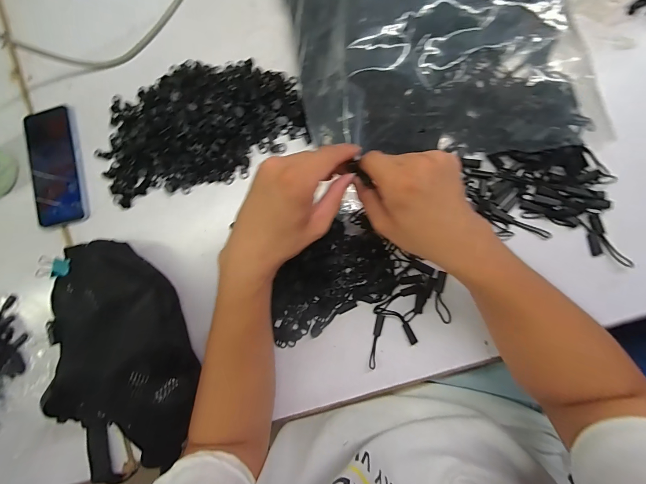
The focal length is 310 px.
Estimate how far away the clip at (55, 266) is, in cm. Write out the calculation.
Edges: (38, 265), (70, 268)
True size across the view ≈ 3.8 cm
Size in the image = √((70 − 38)² + (268 − 265)²) = 32 px
Distance = focal length × true size ÷ size in the image = 310 × 3.8 ÷ 32 = 36.8 cm
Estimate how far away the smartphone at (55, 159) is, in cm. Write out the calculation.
Edges: (46, 110), (65, 225)
True size across the view ≈ 16.0 cm
Size in the image = √((65 − 46)² + (225 − 110)²) = 117 px
Distance = focal length × true size ÷ size in the image = 310 × 16.0 ÷ 117 = 42.4 cm
